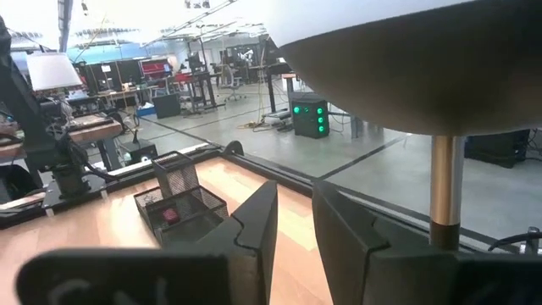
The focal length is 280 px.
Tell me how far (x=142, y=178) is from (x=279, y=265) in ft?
1.67

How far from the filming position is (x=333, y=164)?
2.73 m

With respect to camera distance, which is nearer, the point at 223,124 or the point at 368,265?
the point at 368,265

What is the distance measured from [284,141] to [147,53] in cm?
294.0

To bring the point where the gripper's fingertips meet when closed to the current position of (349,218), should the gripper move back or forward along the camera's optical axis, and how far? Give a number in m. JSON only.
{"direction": "back", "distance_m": 0.036}

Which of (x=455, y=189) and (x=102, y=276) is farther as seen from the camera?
(x=455, y=189)

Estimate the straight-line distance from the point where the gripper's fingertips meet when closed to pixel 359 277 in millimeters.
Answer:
46

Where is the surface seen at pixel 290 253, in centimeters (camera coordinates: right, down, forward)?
(2.8, 13.6, 36.6)

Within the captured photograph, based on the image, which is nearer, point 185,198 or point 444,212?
point 444,212

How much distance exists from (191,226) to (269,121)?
4.04 meters

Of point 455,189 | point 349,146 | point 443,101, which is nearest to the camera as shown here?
point 443,101

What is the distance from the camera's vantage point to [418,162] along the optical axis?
8.175ft

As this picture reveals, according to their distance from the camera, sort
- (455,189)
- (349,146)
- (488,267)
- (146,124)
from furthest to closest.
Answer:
(146,124), (349,146), (455,189), (488,267)

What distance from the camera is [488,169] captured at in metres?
2.19

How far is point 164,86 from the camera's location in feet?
15.86

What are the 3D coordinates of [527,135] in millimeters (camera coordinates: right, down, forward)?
(2055, -135, 2177)

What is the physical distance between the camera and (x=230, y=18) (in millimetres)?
4905

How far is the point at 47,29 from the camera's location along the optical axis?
369.0 centimetres

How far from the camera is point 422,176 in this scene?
7.310ft

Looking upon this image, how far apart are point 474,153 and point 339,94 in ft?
9.38

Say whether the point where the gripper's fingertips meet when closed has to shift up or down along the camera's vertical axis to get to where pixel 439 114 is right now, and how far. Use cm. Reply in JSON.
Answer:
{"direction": "up", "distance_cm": 3.2}

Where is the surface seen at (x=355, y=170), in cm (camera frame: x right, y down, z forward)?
(77.8, 17.0, 251.1)

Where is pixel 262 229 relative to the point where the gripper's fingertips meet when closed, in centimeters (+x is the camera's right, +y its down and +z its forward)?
(-1.3, 0.0, -4.2)

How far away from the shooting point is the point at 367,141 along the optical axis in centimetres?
321.8

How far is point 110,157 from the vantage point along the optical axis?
1.96 meters

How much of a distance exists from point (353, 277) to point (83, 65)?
5.06m

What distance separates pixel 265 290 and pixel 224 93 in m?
5.39
